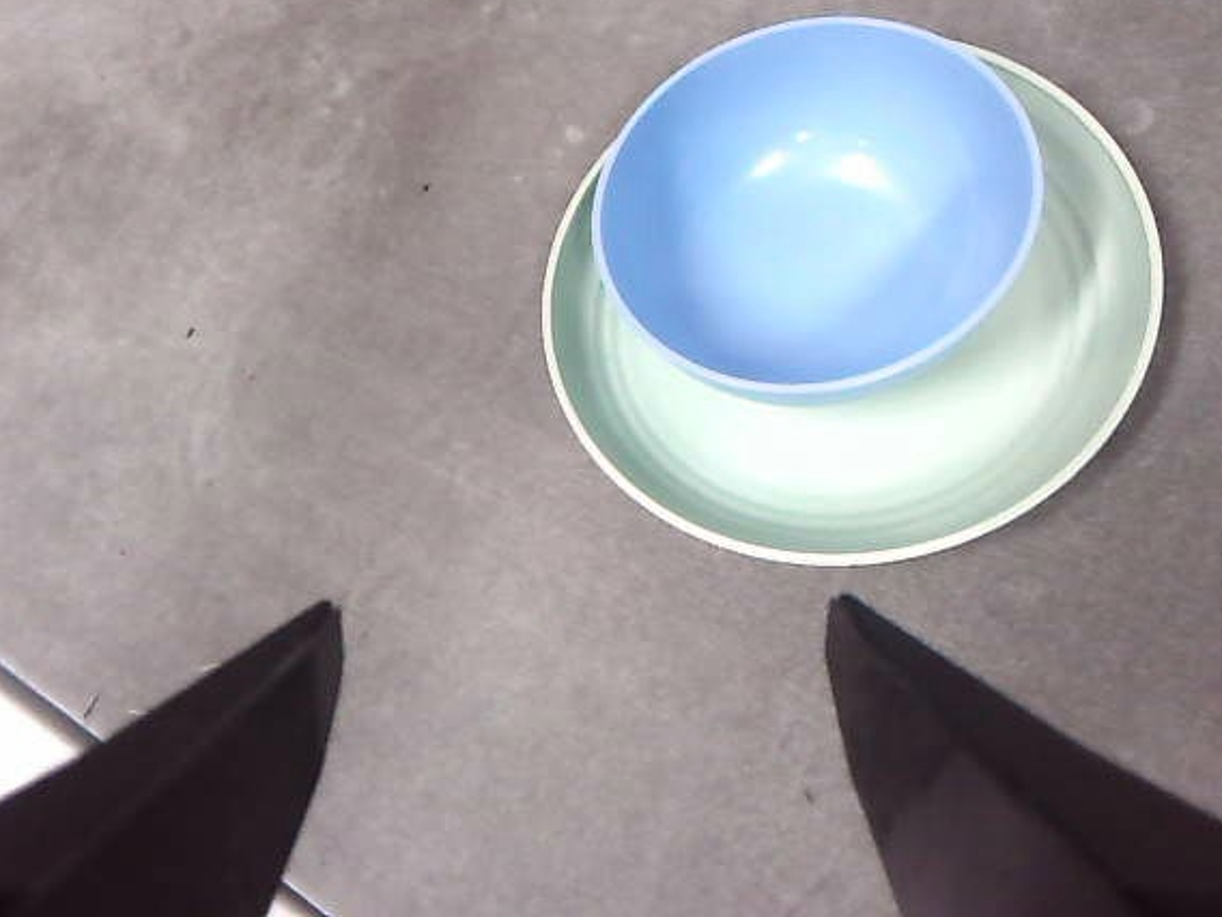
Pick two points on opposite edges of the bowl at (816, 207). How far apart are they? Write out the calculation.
Actual span ≈ 13.2 cm
Opposite edges: (669, 353), (969, 53)
Span in pixels = √((969 − 669)² + (353 − 53)²) = 424 px
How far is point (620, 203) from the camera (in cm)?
34.3
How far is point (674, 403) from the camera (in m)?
0.348
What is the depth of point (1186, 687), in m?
0.275
